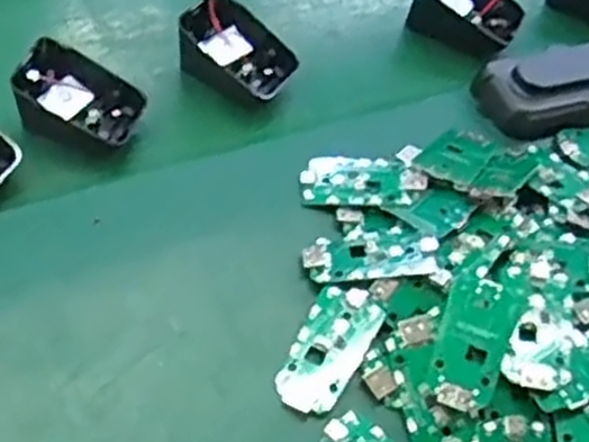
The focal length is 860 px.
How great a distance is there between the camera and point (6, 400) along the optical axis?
36.5 cm

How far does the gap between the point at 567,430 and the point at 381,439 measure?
81mm

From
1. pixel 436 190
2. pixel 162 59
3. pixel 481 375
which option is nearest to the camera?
pixel 481 375

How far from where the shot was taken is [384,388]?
1.327 feet

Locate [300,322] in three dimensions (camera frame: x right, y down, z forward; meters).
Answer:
(0.003, 0.049, 0.418)

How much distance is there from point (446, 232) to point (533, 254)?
0.043 m

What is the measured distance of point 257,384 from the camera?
397 mm

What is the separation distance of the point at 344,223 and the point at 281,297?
5.7 cm

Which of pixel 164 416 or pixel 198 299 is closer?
pixel 164 416

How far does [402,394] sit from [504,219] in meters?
0.105

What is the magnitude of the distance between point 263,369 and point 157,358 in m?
0.050

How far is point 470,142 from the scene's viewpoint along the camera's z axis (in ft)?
1.619

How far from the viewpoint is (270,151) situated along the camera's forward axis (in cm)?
48.5

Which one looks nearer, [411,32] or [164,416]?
[164,416]

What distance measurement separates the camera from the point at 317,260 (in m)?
0.435

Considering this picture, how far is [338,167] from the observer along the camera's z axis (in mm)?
467

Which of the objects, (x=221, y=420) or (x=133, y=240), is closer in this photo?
(x=221, y=420)

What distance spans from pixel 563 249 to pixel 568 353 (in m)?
0.056

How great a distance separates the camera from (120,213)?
1.459ft

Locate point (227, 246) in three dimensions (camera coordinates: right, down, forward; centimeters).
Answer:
(-3.5, 1.3, 44.4)

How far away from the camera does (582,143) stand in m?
0.514

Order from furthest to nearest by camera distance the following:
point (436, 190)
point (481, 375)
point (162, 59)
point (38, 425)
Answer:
point (162, 59) → point (436, 190) → point (481, 375) → point (38, 425)

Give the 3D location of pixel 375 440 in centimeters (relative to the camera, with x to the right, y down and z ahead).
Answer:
(3.6, 9.9, 39.5)
